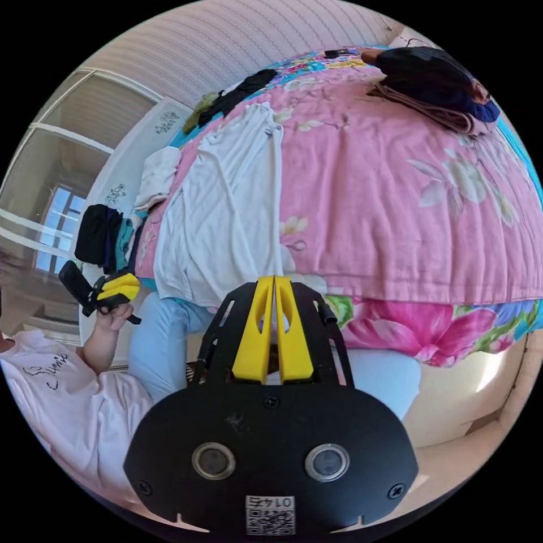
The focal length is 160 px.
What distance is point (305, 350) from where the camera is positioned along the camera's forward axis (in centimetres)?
6.6

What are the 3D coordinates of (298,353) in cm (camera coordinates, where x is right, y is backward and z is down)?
(1.2, -6.5, 3.4)

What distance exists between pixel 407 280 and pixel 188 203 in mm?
545

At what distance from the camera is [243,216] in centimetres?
26.7

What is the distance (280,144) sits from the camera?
10.03 inches

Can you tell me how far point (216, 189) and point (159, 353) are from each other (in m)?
0.483

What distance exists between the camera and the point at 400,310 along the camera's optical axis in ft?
0.468

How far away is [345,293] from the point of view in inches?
7.31

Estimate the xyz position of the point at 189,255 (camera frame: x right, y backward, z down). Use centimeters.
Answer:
(-18.6, -33.4, -4.8)

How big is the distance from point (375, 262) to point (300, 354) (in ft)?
0.496

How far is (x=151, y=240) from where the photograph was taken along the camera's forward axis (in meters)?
0.561

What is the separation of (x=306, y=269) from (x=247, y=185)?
211 millimetres

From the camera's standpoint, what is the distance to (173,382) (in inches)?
12.50

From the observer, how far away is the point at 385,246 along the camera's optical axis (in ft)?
0.494

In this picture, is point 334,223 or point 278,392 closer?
point 278,392

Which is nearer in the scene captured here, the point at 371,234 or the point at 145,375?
the point at 371,234

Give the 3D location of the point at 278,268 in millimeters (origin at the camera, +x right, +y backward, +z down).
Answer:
(10, -219, -10)

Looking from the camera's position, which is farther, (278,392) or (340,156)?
(340,156)

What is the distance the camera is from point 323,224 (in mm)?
197

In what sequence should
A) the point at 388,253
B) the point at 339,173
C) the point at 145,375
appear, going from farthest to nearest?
the point at 145,375
the point at 339,173
the point at 388,253

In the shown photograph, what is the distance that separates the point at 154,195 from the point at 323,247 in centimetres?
76.2

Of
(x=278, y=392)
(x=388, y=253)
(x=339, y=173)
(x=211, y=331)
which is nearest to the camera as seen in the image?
(x=278, y=392)
